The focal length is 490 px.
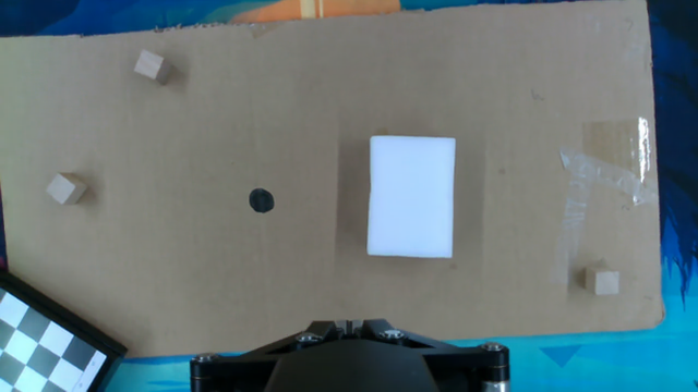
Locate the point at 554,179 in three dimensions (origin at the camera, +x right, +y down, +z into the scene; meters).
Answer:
(0.179, -0.021, 0.440)

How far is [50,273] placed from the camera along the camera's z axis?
17.31 inches

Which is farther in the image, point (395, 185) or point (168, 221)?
point (168, 221)

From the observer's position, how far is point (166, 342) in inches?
17.40

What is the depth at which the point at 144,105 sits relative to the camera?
43.7cm

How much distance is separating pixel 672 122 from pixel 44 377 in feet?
1.922

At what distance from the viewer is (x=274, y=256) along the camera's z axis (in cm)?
44.0

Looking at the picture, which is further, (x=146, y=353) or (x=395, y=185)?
(x=146, y=353)

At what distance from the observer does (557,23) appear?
438mm

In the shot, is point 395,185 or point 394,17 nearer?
point 395,185

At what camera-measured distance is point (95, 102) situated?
437 millimetres

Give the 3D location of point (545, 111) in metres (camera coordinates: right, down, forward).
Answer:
(0.171, -0.081, 0.439)

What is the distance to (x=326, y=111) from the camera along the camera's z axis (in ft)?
1.439

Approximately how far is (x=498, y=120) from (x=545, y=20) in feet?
0.319

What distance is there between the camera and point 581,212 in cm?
44.0

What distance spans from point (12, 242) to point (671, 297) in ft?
1.938

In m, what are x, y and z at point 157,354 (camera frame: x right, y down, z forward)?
(-0.175, 0.135, 0.442)

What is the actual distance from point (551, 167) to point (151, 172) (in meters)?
0.355

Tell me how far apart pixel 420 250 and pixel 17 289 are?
0.346m

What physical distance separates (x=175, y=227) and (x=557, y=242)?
34.1cm

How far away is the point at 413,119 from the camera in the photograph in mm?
439
